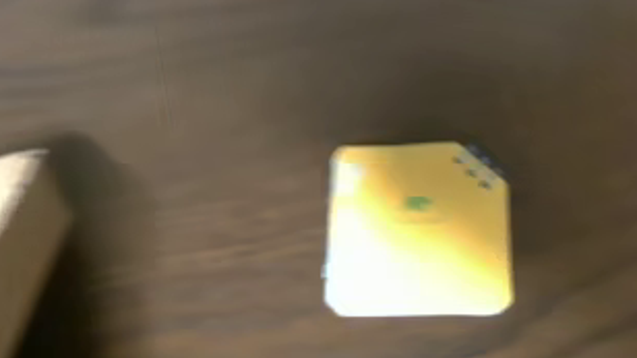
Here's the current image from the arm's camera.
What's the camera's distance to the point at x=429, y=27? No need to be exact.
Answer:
roughly 37 cm
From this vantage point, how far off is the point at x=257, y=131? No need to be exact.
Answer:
roughly 36 cm
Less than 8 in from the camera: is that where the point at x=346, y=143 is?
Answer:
no
